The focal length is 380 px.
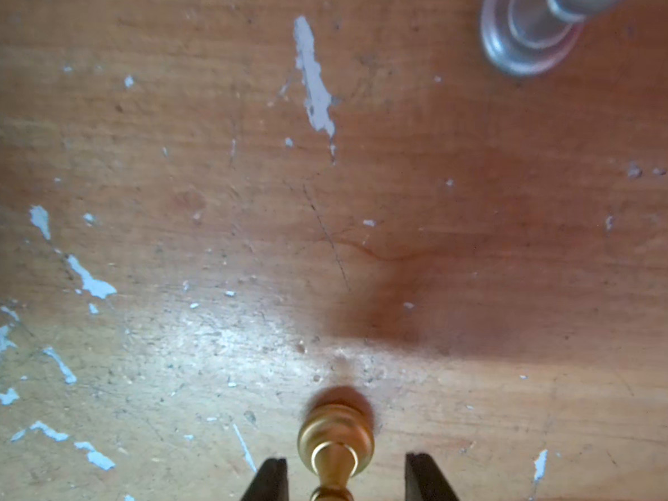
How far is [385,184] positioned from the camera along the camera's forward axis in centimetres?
10.9

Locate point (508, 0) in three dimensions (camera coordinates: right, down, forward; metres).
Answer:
(0.040, -0.053, 0.087)

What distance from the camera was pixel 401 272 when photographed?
0.378 ft

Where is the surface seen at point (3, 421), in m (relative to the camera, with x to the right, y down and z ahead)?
(-0.119, 0.058, 0.139)

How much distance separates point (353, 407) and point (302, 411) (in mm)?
18

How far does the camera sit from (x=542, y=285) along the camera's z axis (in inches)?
4.48

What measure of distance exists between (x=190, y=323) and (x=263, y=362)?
2.7cm

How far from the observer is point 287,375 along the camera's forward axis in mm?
127

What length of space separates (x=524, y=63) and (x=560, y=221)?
0.04m

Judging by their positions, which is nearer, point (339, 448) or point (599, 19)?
point (599, 19)

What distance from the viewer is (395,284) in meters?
0.12

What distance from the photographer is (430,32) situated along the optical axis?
0.10 m

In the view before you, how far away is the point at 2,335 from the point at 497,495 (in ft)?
0.59

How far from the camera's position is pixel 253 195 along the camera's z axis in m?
0.11

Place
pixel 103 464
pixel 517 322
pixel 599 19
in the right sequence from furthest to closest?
pixel 103 464 → pixel 517 322 → pixel 599 19

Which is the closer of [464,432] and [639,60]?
[639,60]

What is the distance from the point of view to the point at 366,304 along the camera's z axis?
0.12m

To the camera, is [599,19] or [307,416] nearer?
[599,19]

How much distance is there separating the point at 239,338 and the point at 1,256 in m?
0.08

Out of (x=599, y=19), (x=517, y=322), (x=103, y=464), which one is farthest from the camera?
(x=103, y=464)

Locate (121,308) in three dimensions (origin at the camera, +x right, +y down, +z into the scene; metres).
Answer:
(-0.069, 0.018, 0.124)

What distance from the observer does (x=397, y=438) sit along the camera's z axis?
131 mm

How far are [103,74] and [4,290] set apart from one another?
7.4 cm
